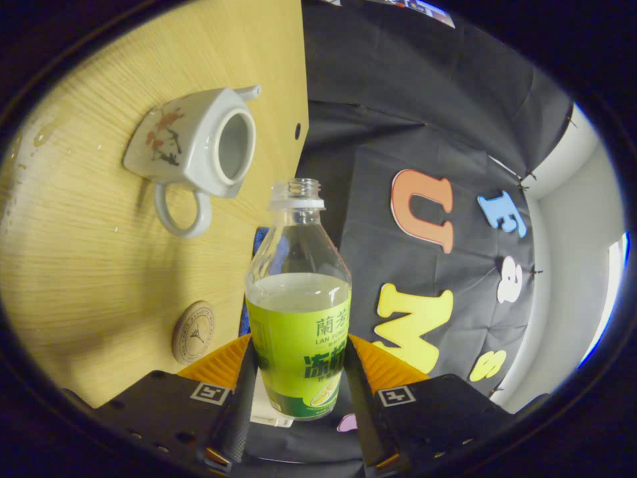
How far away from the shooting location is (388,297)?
624 millimetres

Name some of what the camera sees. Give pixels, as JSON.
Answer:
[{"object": "round coaster", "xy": [194, 340]}, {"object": "water bottle", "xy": [298, 313]}, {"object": "table", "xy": [79, 266]}, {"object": "teapot", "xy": [192, 143]}]

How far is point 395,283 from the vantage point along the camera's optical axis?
643 mm

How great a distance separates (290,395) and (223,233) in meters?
0.29

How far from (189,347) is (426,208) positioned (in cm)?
86.3

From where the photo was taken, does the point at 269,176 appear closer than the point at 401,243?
Yes

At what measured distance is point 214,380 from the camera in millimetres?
70

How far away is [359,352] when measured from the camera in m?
0.11

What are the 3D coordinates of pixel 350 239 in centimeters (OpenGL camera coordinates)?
(10.1, -0.3, -66.3)

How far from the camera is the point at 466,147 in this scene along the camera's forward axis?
92.2 cm

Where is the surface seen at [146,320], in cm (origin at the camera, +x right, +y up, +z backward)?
(-17.9, -9.6, -15.2)

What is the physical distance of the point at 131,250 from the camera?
133 mm

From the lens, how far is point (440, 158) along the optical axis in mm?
842

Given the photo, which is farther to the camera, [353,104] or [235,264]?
[353,104]

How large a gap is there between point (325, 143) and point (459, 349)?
1.09m

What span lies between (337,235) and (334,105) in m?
0.74

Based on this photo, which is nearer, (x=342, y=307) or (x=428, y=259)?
(x=342, y=307)

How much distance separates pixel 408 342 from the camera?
58.3 cm
